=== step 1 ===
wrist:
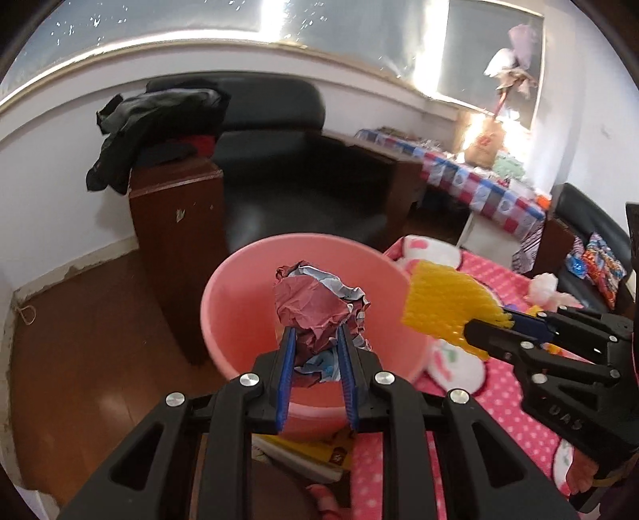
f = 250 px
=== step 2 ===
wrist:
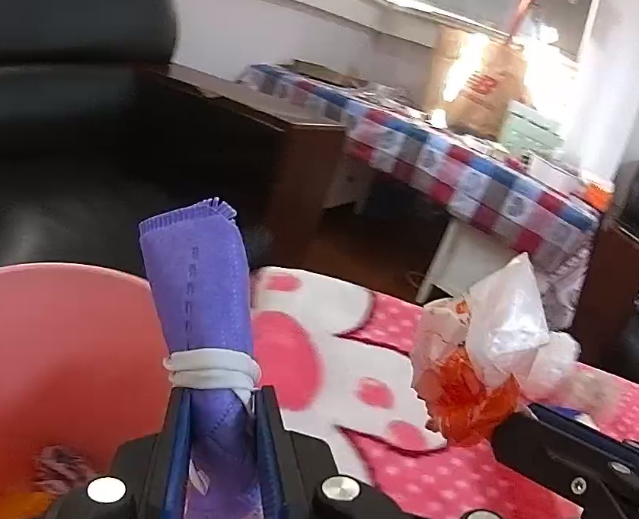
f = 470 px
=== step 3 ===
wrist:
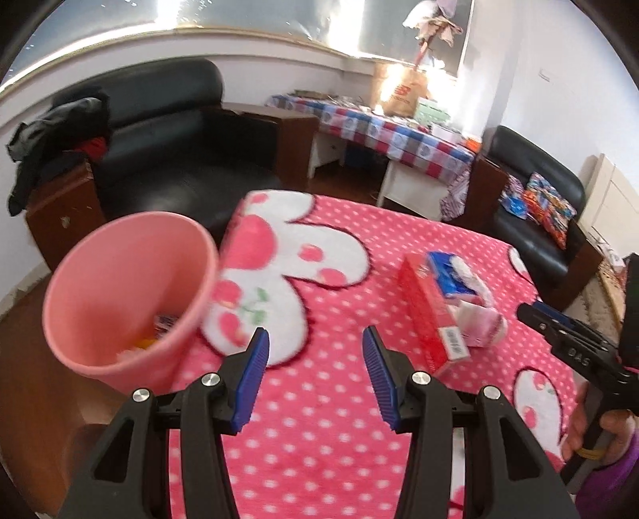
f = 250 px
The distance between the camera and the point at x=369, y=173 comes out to 1847 millimetres.
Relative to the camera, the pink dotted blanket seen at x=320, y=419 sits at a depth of 169 millimetres.
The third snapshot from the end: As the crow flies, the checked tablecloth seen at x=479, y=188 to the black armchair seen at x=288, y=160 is 1000 millimetres.
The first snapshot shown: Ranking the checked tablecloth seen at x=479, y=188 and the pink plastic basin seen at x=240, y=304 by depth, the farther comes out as the checked tablecloth.
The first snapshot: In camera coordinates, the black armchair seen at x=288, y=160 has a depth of 943 millimetres.
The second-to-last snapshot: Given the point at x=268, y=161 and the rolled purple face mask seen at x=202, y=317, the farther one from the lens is the point at x=268, y=161.
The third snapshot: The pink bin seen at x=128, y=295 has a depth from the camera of 298 millimetres.
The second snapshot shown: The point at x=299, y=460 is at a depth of 90 millimetres.
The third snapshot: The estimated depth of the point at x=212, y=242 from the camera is 242 millimetres.
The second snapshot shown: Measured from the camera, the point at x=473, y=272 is 1440 millimetres away.
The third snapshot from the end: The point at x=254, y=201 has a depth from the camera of 775 millimetres.
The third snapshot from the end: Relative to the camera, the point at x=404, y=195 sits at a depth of 820 millimetres.
